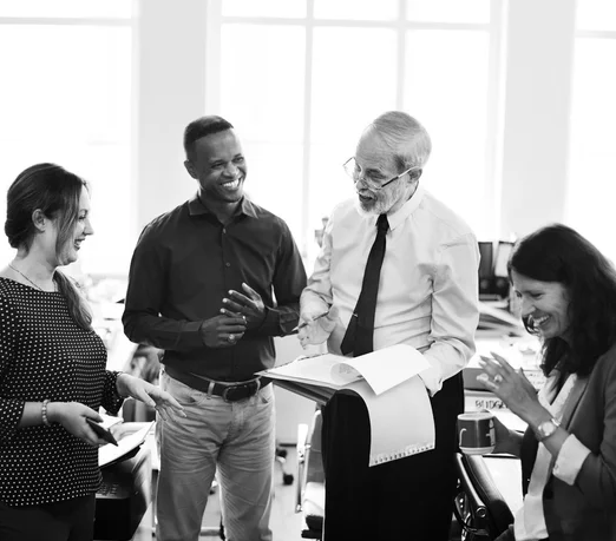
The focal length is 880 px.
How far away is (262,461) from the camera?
269cm

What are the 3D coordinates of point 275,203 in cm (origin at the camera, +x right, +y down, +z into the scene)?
(-20, -41, 532)

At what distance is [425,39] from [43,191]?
3628 millimetres

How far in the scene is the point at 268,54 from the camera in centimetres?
520

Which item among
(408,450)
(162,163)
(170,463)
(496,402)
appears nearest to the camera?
(408,450)

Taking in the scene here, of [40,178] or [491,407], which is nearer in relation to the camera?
[40,178]

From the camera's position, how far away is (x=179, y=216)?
105 inches

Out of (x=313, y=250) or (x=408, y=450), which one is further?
(x=313, y=250)

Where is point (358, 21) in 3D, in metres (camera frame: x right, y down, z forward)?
(0.29, -1.46, 5.16)

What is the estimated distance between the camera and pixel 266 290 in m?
2.71

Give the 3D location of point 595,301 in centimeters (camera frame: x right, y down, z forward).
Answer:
(61, 7, 188)

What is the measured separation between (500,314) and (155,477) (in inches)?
75.8

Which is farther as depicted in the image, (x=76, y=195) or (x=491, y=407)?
(x=491, y=407)

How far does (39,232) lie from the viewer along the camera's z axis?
6.72 ft

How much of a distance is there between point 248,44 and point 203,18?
0.42m

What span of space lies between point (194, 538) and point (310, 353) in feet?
6.09

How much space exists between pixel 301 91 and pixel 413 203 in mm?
3177

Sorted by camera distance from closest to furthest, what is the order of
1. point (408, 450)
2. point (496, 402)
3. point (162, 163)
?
point (408, 450), point (496, 402), point (162, 163)

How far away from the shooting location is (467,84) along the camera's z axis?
5251 mm

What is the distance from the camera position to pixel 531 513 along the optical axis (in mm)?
1991

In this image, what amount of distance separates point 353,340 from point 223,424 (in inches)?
23.2

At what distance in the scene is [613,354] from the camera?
1856 mm

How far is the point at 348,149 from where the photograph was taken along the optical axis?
5.30m
